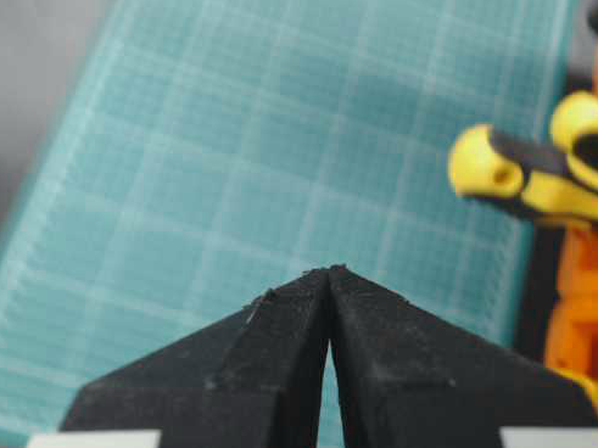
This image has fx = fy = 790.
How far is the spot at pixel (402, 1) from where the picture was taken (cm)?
51.3
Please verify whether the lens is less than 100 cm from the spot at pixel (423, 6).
Yep.
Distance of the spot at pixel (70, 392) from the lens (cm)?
40.6
